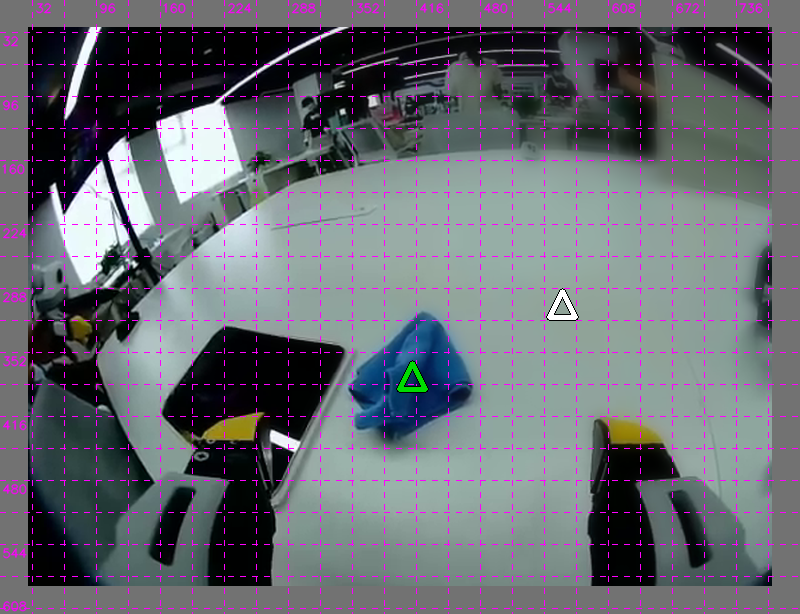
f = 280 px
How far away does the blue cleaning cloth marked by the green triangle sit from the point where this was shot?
That's 0.177 metres.
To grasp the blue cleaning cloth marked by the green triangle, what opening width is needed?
Approximately 0.086 metres.
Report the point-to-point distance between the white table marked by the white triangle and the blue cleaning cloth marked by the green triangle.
Looks like 0.165 metres.
